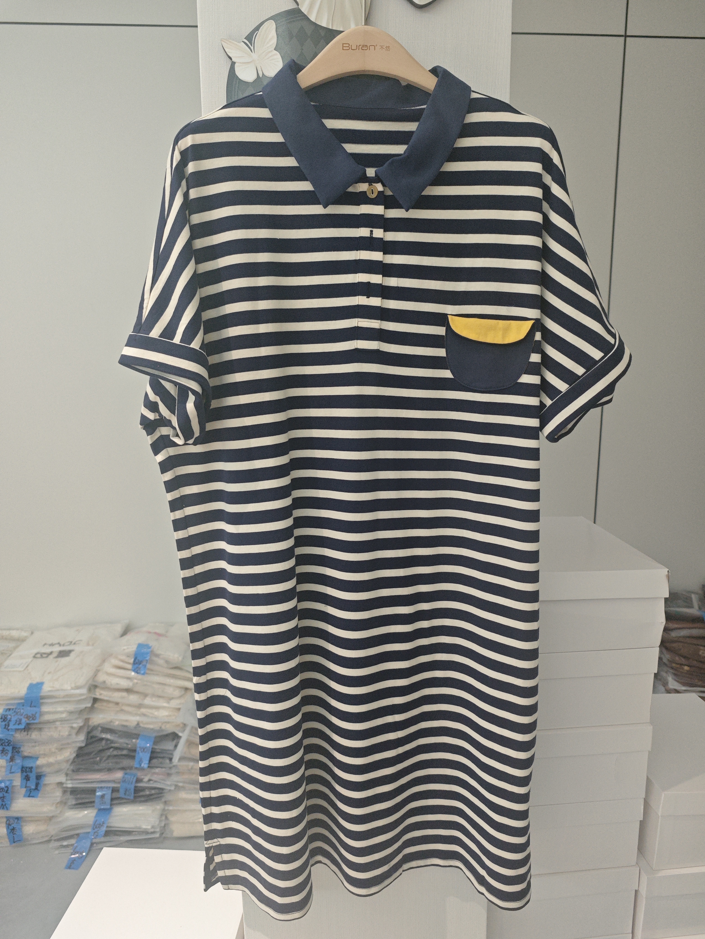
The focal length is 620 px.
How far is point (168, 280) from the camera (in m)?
0.688
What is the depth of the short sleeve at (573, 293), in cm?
74.5
